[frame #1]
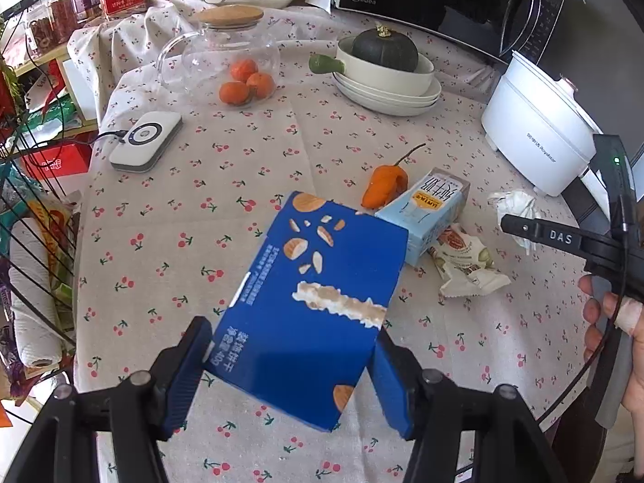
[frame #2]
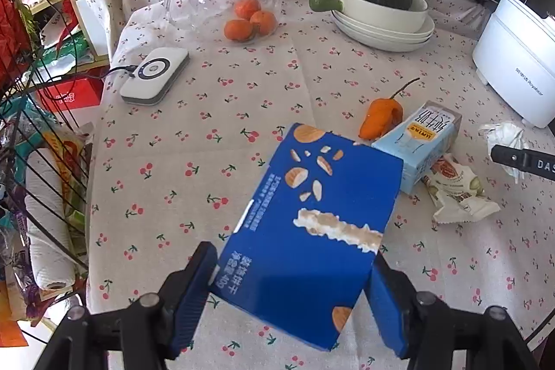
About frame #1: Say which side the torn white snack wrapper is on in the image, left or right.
right

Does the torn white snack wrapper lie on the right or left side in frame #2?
right

